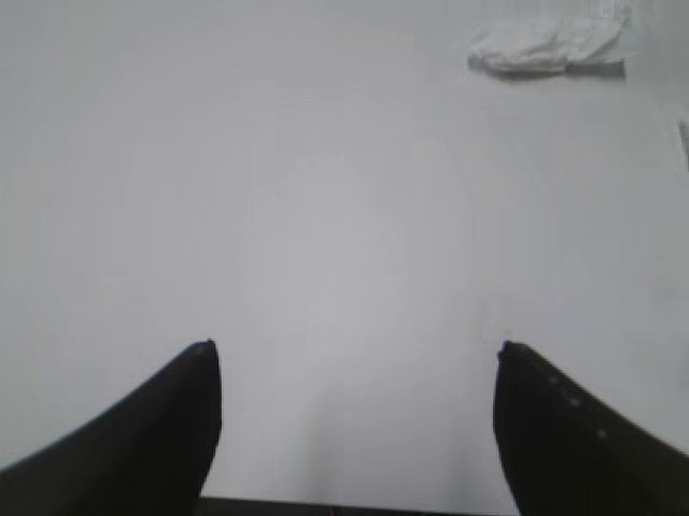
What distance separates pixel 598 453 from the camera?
76 mm

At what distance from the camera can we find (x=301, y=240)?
32.4 cm

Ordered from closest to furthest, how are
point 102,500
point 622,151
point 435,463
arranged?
point 102,500
point 435,463
point 622,151

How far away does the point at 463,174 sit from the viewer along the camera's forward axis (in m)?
0.334

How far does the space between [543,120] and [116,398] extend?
0.309m

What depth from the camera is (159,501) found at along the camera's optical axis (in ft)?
0.289

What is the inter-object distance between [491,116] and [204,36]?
0.205 m

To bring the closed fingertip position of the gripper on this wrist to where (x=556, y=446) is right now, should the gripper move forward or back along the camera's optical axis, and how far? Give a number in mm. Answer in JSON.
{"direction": "back", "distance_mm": 31}

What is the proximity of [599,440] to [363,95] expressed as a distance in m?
0.304

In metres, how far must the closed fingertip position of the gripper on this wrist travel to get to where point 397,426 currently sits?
0.186

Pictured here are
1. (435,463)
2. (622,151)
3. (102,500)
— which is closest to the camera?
(102,500)

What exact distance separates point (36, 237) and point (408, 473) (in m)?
0.262

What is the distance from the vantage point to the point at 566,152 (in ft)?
1.105

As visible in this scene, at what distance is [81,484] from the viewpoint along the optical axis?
6.7 centimetres

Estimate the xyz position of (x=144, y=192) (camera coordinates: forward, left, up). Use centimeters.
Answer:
(33.6, 12.9, 3.2)

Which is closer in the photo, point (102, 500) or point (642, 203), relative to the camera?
point (102, 500)

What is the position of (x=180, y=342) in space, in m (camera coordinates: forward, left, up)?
(0.308, 0.097, -0.058)

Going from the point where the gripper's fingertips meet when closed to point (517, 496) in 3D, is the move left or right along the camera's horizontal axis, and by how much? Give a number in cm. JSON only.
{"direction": "right", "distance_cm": 3.2}

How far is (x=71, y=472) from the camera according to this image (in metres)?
0.070

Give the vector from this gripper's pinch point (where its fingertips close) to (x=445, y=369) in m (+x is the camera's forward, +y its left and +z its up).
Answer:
(0.179, -0.053, -0.039)

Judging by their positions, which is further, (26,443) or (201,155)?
(201,155)

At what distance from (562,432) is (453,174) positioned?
26.1cm

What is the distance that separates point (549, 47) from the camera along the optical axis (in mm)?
335

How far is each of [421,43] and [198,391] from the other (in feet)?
1.041

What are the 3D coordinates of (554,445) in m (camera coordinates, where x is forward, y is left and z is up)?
(0.089, -0.035, -0.034)

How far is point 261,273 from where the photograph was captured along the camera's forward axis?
31.9 centimetres

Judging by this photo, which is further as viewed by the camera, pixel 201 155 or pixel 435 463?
pixel 201 155
